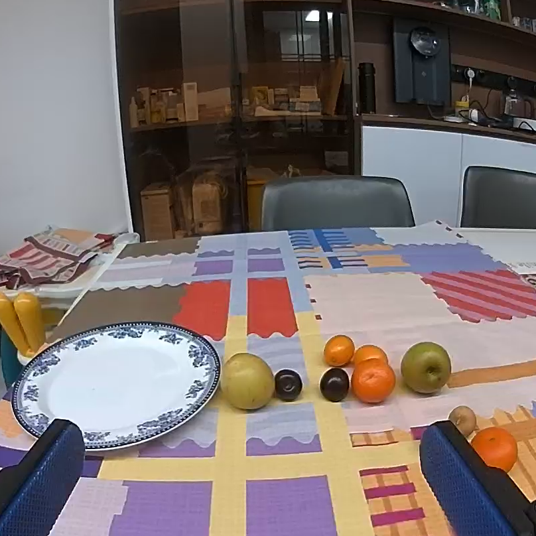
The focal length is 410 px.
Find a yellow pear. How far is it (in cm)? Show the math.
Pixel: (247, 381)
Edges: (248, 353), (248, 410)
Apparent span = 410 - 353 = 57 px
Actual span ≈ 5.0 cm
Depth = focal length · actual span / apparent span = 410 · 5.0 / 57 = 36.0 cm
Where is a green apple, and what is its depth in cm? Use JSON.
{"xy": [424, 366], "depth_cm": 34.3}
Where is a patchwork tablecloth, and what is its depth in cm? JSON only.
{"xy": [277, 534], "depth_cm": 24.1}
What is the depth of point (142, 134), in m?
1.381
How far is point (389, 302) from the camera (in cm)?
53.8
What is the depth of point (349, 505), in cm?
25.8
